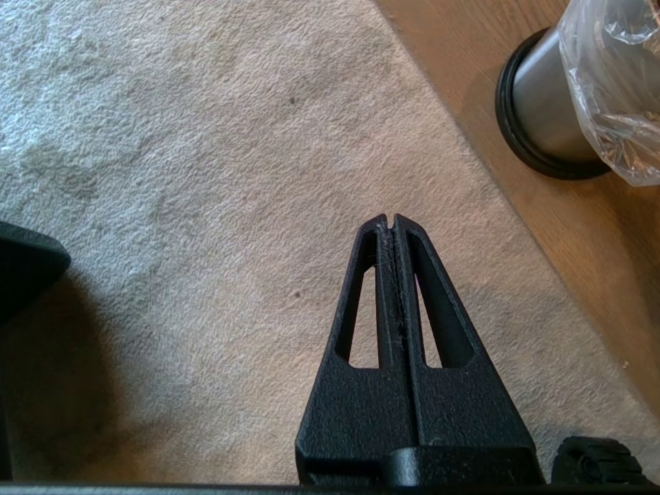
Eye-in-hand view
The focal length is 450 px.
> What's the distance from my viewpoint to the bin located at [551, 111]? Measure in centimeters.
57.4 cm.
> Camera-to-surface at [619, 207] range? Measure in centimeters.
The surface at [619, 207] sits about 65.5 cm away.
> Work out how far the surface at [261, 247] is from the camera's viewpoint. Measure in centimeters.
The depth is 66.4 cm.
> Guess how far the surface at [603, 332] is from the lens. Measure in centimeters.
Its depth is about 64.4 cm.
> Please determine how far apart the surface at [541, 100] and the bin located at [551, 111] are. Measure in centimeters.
Best guess: 2.1 cm.
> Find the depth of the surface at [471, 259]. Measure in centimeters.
About 65.5 cm from the camera.
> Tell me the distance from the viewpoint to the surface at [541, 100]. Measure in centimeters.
58.3 cm from the camera.
